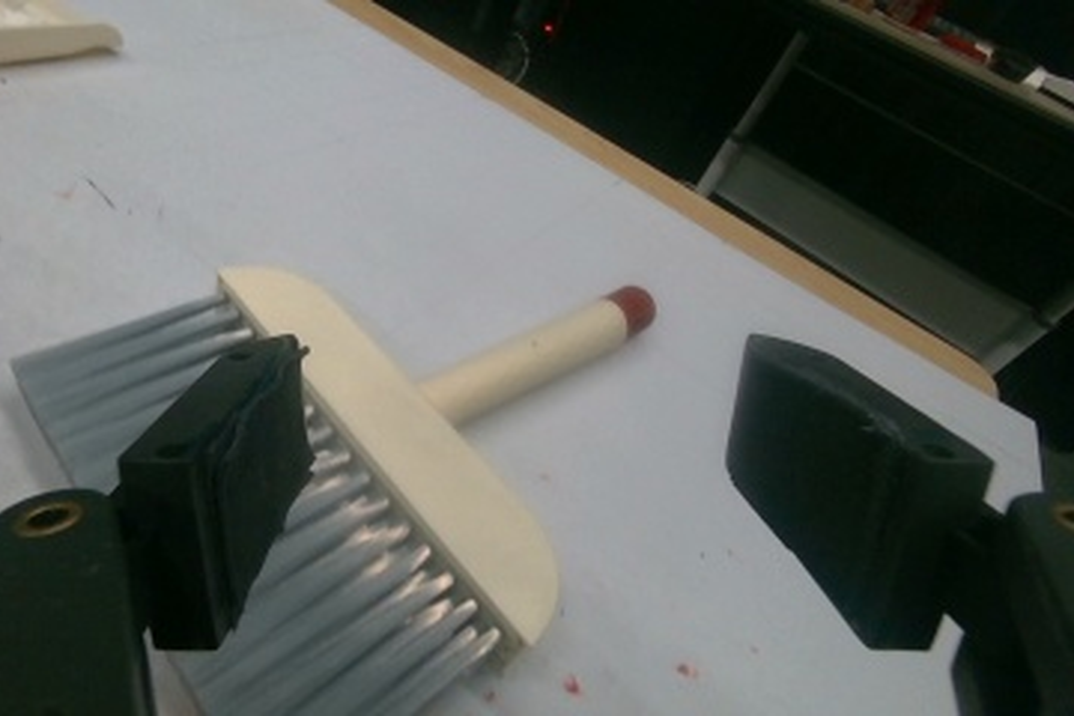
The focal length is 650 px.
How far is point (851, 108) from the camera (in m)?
1.386
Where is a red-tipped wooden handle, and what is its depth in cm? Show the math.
Pixel: (538, 359)
Endpoints: (531, 331), (554, 379)
Span in pixels = sqrt((554 - 531)**2 + (379 - 331)**2) = 53 px
Physical span ~ 2.1 cm
Distance = focal length * physical span / span in pixels = 650 * 2.1 / 53 = 25.8 cm
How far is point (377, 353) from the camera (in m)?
0.221
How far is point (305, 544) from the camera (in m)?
0.173
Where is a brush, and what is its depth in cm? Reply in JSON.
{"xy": [395, 448], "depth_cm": 19.5}
